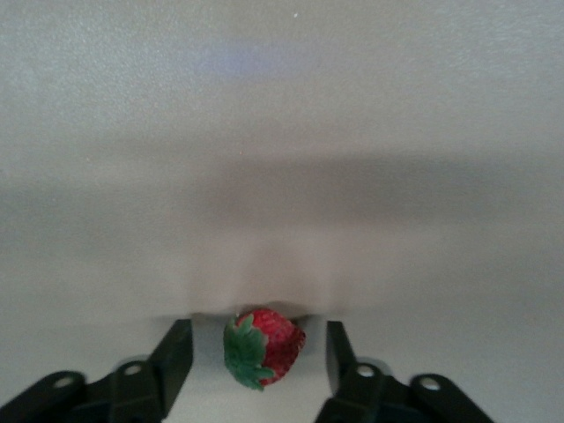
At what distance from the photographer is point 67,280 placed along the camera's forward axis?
6.01 inches

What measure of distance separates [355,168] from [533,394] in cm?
15.3

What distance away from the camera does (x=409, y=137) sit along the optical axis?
140mm

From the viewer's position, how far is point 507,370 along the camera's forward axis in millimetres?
171

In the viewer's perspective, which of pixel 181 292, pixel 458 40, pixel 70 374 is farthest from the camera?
pixel 181 292

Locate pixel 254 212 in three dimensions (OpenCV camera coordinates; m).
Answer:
(-0.013, 0.000, 0.147)

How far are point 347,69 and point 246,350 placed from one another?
0.122 meters

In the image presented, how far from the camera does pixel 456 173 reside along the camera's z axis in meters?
0.145

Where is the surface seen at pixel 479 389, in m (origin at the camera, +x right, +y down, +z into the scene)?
(0.100, 0.091, 0.173)

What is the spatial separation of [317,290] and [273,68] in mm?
97

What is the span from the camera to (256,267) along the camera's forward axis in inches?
6.03

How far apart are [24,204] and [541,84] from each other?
0.220m

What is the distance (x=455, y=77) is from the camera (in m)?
0.135

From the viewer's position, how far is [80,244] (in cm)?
14.9

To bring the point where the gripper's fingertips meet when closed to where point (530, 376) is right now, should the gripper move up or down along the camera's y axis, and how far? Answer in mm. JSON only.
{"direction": "down", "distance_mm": 24}

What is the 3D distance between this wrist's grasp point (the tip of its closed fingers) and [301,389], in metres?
0.036

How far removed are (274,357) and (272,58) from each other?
0.400 ft

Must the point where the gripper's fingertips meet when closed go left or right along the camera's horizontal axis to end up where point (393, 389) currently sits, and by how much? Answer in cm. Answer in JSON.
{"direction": "right", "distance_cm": 4.6}

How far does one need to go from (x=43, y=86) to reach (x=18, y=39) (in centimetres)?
1.8

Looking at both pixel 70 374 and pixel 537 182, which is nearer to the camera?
pixel 70 374

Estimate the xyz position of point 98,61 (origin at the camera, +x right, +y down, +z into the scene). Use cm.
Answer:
(-7.2, -5.9, 13.0)

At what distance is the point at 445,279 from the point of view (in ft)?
0.515

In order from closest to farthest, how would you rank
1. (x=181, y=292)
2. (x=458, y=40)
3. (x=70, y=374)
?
(x=70, y=374)
(x=458, y=40)
(x=181, y=292)

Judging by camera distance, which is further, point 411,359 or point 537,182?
point 411,359

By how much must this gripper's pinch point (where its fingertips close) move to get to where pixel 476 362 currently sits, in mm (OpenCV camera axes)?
(107, 15, 5)

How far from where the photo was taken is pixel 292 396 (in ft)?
0.562

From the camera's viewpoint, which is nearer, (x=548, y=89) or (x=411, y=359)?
(x=548, y=89)
